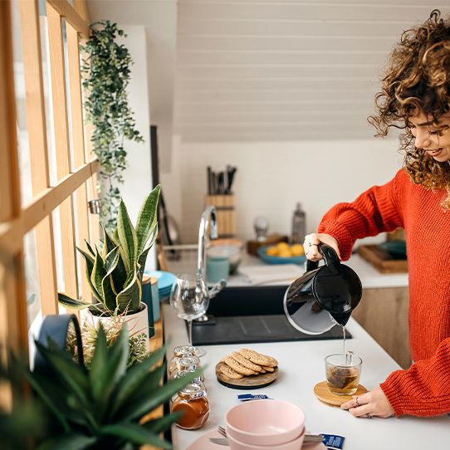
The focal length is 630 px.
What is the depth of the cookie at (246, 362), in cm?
177.1
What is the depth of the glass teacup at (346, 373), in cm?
163.3
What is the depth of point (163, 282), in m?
2.463
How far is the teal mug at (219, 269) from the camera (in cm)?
314.3
